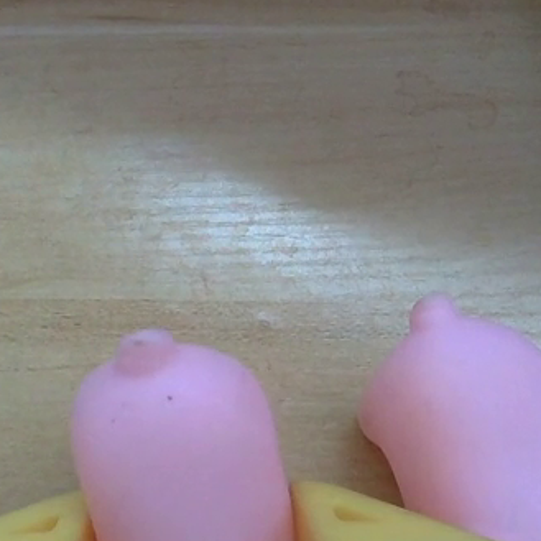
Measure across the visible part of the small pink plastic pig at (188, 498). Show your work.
Physical size ~ 2.5 cm
Endpoints: (87, 503), (287, 495)
Size in pixels = sqrt((287 - 87)**2 + (503 - 495)**2) = 200 px
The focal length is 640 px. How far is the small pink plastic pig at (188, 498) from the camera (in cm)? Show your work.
Depth = focal length * physical size / size in pixels = 640 * 2.5 / 200 = 8.0 cm
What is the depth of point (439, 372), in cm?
9.1
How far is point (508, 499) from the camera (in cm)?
8.1
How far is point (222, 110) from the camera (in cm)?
14.1
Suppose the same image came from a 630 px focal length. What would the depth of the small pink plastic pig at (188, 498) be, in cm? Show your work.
Depth = focal length * physical size / size in pixels = 630 * 2.5 / 200 = 7.9 cm
